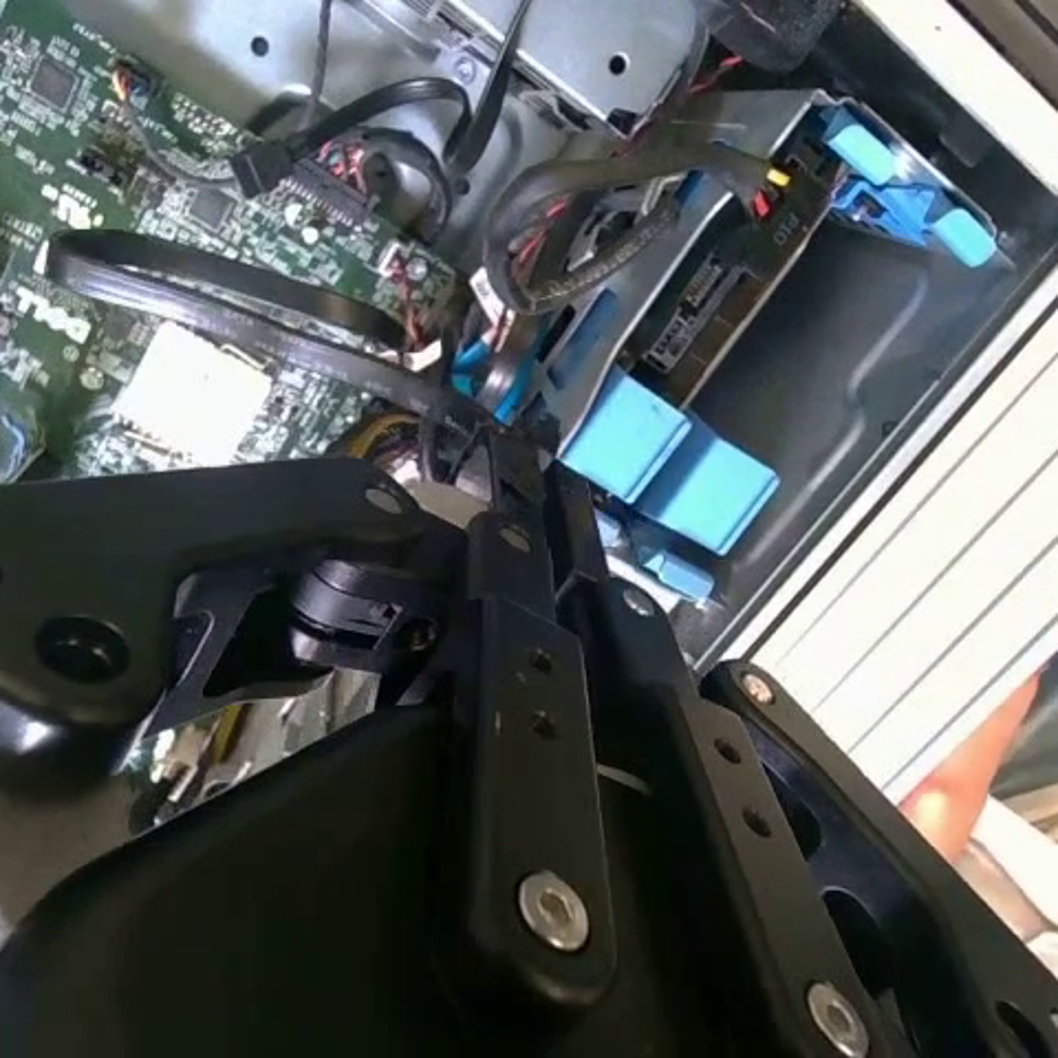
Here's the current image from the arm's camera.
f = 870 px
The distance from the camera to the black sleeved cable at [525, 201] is 16.2 cm.
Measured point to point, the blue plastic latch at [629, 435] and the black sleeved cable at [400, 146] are 15.0 cm apart.
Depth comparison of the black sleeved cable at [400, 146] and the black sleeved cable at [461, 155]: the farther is the black sleeved cable at [400, 146].
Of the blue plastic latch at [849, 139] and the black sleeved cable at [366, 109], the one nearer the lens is the blue plastic latch.
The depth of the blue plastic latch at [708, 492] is 22.3 cm.
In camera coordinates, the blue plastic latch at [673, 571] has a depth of 22.7 cm.
